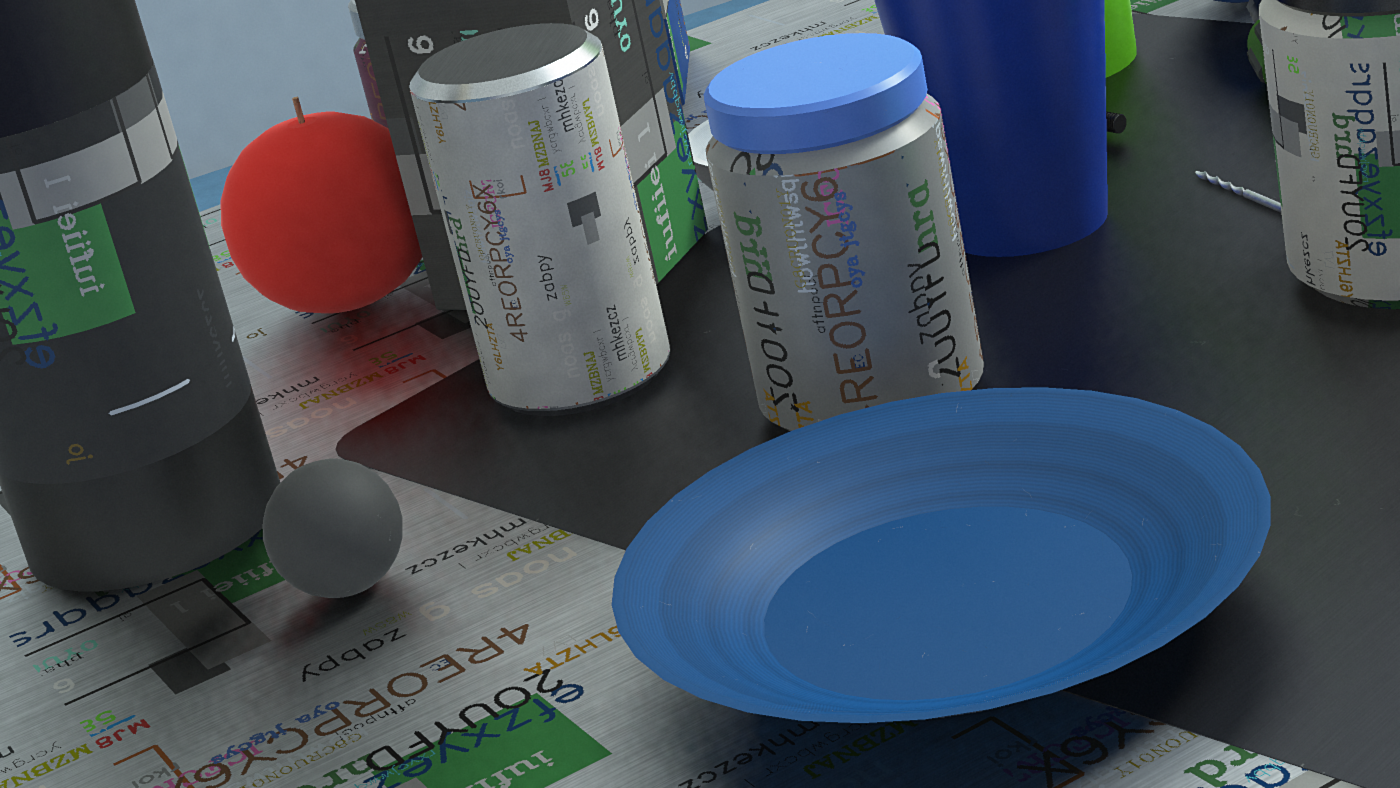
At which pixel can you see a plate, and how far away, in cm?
[941,555], 73.5 cm

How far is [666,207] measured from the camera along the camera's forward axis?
3.219 ft

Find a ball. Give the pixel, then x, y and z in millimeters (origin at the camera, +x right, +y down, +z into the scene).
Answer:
[332,528], at (-110, 40, 770)

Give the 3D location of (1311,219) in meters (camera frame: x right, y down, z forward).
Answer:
(0.198, -0.056, 0.830)

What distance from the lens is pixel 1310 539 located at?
710mm

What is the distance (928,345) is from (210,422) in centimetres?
23.2

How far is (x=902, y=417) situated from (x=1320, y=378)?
5.20 inches

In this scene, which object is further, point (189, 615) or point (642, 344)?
point (642, 344)

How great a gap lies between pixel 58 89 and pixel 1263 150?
45.6cm

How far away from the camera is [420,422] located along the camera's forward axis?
2.964 feet

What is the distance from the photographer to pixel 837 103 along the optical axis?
77.0cm

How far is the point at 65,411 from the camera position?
80.5 centimetres

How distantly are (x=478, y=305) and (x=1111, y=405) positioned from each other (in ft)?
0.760

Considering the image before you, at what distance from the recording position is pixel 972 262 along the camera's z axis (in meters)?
0.934

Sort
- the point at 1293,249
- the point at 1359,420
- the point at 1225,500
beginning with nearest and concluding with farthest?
the point at 1225,500
the point at 1359,420
the point at 1293,249

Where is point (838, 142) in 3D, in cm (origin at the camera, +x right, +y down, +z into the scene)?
(4.2, -7.6, 77.5)

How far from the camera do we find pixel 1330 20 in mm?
794

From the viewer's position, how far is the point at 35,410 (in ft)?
2.646

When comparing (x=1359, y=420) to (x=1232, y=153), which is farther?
(x=1232, y=153)
